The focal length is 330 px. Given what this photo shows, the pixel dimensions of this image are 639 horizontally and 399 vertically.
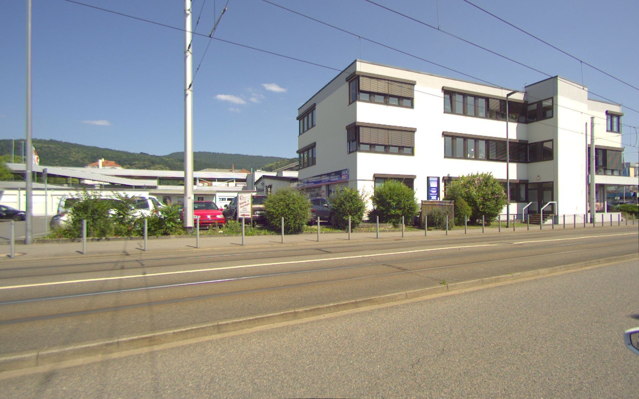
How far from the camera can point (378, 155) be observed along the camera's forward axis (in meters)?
23.7

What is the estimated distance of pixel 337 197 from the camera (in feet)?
55.3

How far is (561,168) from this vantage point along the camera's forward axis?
1102 inches

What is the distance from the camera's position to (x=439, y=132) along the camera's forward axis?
26010mm

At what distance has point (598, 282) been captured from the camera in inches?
250

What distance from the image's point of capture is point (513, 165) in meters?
29.3

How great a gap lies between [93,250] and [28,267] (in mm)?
2196

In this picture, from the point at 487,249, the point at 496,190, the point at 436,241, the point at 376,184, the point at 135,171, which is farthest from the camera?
the point at 135,171

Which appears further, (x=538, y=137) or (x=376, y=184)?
(x=538, y=137)

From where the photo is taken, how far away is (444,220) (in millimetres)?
20215

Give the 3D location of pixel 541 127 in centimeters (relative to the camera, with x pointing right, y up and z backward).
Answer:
(1899, 618, -2832)

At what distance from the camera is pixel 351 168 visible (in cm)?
2341

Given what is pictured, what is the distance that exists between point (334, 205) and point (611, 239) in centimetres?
1162

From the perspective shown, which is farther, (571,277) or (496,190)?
(496,190)

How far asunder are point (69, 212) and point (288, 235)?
7.74 metres

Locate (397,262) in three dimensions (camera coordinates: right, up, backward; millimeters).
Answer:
(1769, -1350, -7635)

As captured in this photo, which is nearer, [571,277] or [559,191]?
[571,277]

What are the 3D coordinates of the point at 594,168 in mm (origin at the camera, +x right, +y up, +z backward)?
(29459, 3431, -35412)

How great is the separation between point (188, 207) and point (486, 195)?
19.0 meters

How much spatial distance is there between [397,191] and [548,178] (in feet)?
55.5

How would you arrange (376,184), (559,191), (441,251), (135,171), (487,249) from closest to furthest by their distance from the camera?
(441,251) → (487,249) → (376,184) → (559,191) → (135,171)

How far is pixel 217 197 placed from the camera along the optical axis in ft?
155

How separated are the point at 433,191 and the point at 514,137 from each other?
32.9 feet
